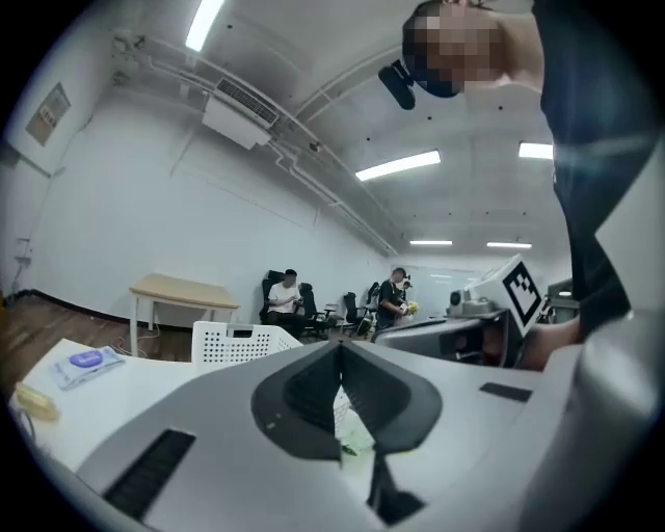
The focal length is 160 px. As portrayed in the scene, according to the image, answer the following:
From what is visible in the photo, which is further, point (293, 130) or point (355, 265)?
point (355, 265)

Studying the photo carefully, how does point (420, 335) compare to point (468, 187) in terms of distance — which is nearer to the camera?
point (420, 335)

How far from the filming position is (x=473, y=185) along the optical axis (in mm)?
2457

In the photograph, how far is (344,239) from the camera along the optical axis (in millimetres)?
4000

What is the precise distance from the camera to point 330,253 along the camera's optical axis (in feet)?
12.060

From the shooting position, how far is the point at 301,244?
3056 millimetres

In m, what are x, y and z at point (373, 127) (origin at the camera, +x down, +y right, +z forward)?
(-2.189, 0.605, 1.990)

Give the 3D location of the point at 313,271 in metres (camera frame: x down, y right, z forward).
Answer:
(0.156, -0.473, 3.314)

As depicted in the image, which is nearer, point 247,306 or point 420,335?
point 420,335

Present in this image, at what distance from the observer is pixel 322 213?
3.413 m

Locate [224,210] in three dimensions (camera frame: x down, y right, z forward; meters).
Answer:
(-0.795, -1.622, 1.960)

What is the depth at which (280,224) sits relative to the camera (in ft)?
8.776

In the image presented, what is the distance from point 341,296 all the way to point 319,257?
128.1 centimetres

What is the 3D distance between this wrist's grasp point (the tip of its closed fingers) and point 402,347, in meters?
0.056

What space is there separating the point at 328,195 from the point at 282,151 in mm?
1201

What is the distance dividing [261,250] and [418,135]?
3.193 meters

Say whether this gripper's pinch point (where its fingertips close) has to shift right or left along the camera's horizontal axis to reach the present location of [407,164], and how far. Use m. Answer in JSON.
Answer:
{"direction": "right", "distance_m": 0.928}

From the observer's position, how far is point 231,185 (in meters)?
1.975

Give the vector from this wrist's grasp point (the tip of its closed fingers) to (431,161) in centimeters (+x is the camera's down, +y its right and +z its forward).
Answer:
(-131.0, 116.4, 142.3)

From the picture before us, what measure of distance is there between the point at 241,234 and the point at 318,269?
1.733 metres

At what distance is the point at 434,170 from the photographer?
8.317 feet

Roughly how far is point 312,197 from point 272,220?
1069 millimetres

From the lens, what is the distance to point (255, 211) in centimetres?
231.6

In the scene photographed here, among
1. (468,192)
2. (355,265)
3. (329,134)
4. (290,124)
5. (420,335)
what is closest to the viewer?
(420,335)

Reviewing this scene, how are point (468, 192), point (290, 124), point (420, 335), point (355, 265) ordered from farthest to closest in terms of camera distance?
point (355, 265)
point (468, 192)
point (290, 124)
point (420, 335)

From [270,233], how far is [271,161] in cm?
132.1

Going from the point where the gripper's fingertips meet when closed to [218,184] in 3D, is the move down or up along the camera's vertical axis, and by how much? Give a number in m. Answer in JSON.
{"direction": "up", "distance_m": 1.223}
